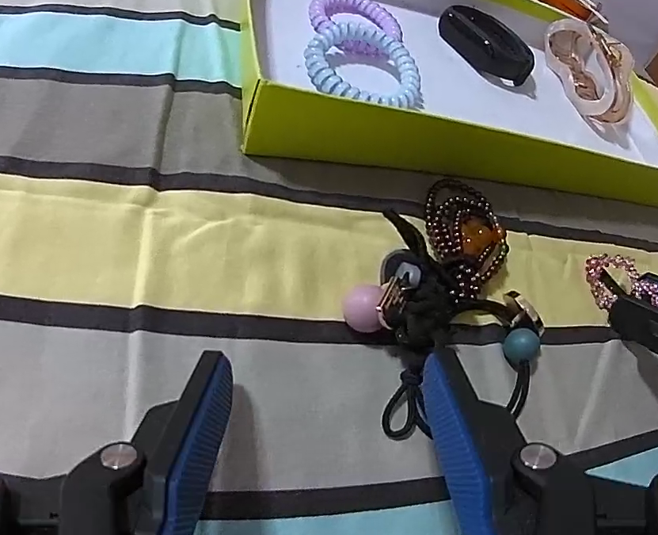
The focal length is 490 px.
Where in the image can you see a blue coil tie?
(360, 70)

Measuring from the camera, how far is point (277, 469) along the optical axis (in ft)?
0.407

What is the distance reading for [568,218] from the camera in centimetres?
21.8

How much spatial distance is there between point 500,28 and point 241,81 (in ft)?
0.617

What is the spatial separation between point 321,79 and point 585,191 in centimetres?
14.7

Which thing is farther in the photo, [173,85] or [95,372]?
[173,85]

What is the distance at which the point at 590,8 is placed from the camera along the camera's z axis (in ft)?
3.332

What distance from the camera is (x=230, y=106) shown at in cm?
18.4

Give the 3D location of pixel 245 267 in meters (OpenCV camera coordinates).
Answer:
(-0.026, 0.000, 0.151)

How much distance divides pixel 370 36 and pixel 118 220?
14.6 cm

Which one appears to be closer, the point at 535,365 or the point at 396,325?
the point at 396,325

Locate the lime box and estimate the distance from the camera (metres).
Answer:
(452,158), 0.191 metres

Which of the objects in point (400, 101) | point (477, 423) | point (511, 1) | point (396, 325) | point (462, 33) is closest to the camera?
point (477, 423)

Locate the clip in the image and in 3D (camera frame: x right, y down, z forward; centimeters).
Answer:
(609,297), at (13.0, 1.6, 20.0)

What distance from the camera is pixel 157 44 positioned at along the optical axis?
0.629 ft

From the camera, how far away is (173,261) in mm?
145

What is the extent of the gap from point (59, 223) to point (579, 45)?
0.324 m

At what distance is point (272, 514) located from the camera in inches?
4.61

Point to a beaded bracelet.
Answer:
(464, 229)

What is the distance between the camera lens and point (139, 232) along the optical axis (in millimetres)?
146

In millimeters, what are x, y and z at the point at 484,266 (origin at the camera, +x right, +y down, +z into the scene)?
(57, 0, 174)

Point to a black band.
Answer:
[483,51]
